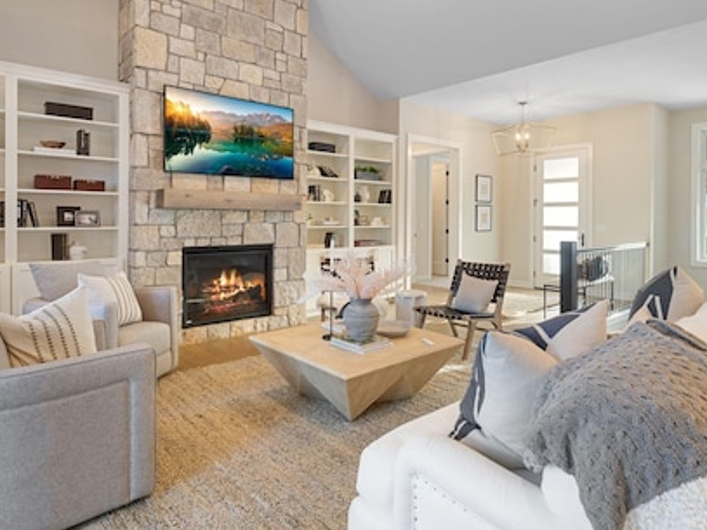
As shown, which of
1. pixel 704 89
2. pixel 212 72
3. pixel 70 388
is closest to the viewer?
pixel 70 388

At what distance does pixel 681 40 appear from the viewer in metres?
4.21

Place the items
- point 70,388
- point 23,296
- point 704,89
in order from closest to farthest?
point 70,388 → point 23,296 → point 704,89

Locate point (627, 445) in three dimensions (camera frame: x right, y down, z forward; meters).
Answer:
(0.47, 0.31, 0.86)

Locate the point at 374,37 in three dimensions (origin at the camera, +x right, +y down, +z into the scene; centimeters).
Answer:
(25, -265, 552)

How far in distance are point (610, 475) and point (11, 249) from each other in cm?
425

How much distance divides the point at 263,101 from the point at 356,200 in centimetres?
202

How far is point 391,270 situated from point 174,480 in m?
1.47

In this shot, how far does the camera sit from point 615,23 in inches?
161

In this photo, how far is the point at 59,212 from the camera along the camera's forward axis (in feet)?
13.9

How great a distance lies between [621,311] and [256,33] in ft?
17.3

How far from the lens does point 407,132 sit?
259 inches

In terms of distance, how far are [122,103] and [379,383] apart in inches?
131

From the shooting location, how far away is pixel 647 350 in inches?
42.2

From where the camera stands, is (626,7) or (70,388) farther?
(626,7)

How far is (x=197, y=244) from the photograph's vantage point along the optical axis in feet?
15.4

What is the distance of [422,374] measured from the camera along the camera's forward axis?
9.99ft

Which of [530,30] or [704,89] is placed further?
[704,89]

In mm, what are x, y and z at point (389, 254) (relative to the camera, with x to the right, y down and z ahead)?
(500, -164, 6635)

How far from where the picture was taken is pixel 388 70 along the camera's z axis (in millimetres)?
5962

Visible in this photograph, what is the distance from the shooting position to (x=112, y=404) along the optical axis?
1920 millimetres

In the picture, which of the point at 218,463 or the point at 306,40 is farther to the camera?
the point at 306,40

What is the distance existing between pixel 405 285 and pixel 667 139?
14.1 feet
